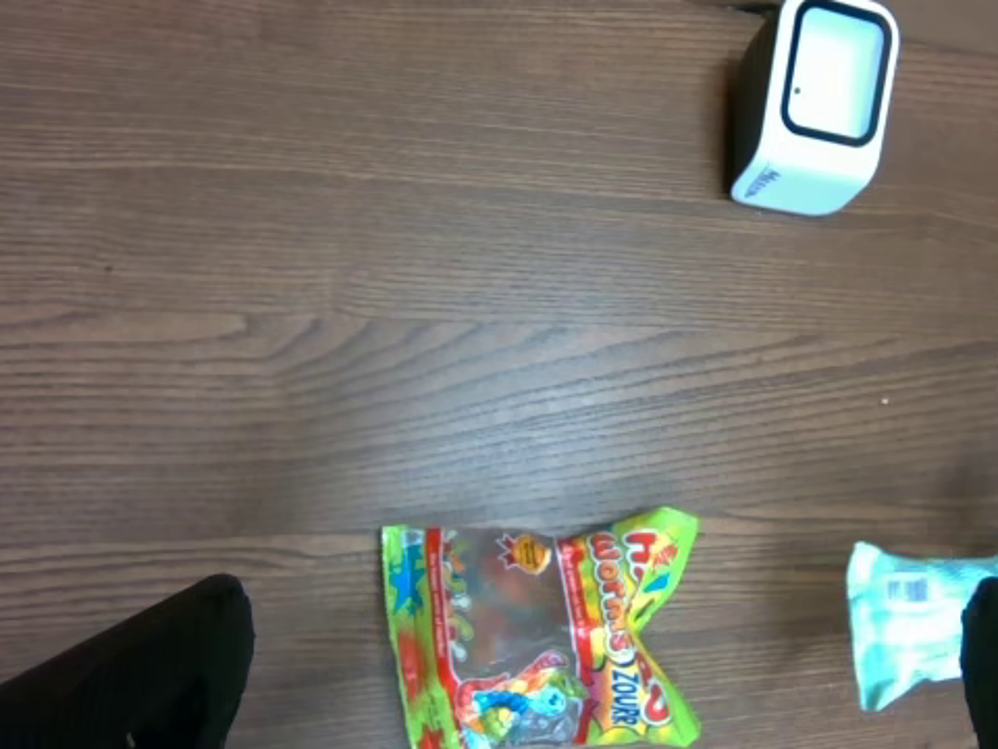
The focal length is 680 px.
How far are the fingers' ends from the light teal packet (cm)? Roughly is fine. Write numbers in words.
Thirty-two centimetres

